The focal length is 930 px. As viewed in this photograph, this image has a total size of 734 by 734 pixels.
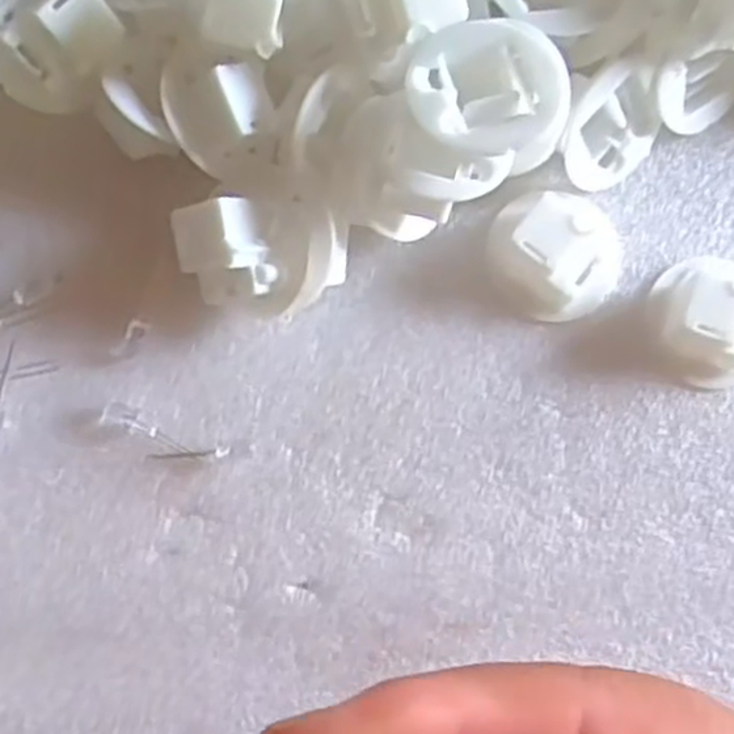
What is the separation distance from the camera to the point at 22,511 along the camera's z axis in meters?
0.216

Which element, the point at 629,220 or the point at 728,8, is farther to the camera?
the point at 629,220

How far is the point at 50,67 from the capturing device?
8.50 inches

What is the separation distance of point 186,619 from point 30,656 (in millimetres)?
35

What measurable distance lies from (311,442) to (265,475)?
1.3cm

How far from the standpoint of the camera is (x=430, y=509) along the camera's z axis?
0.222 m

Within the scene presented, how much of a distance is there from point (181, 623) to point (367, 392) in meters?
0.069

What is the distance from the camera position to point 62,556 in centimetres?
21.5

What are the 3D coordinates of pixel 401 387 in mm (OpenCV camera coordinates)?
(8, 5, 227)

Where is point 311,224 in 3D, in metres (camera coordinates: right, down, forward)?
(-0.013, -0.032, 0.211)

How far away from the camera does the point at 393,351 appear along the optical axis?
229 millimetres

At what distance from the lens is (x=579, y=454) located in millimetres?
227

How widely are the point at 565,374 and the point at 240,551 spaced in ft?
0.295

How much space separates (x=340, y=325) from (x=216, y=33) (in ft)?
0.234

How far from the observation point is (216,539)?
8.58 inches

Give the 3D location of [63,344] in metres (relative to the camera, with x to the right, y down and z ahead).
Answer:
(-0.072, -0.005, 0.222)

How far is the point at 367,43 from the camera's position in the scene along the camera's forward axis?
8.30 inches

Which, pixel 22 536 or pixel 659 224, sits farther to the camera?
pixel 659 224

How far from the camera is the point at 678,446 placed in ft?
0.752

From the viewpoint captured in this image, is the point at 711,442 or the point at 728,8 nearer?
the point at 728,8

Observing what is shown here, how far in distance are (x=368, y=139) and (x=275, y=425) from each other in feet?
0.229
